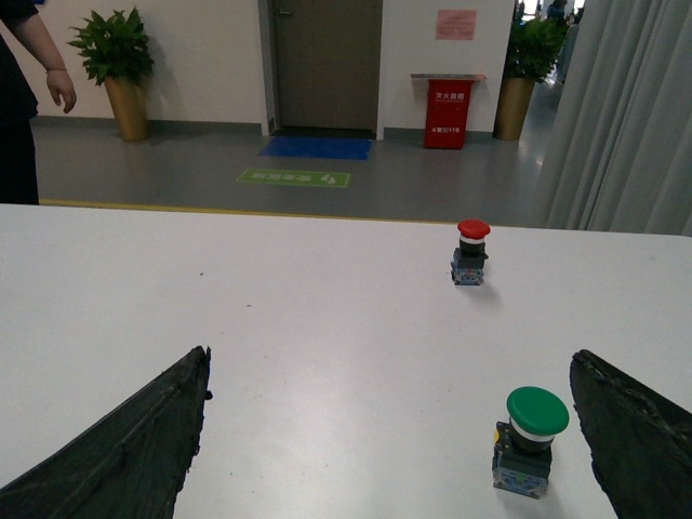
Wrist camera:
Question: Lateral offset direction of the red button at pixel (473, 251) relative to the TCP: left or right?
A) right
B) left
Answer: A)

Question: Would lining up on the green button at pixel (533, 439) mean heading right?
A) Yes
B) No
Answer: A)

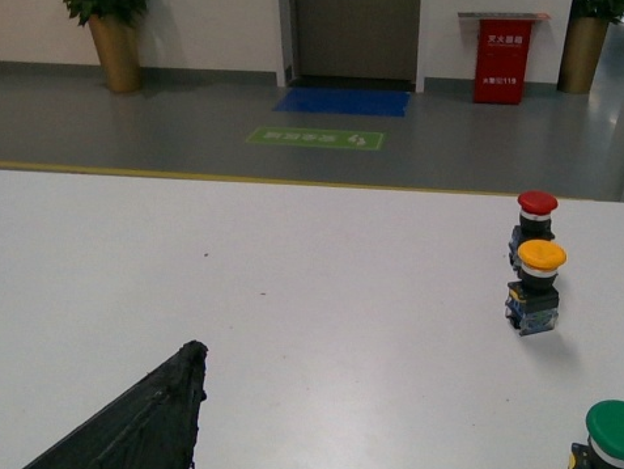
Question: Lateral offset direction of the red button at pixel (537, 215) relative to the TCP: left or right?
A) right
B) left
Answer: A)

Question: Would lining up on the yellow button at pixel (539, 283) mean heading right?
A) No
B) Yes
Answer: B)

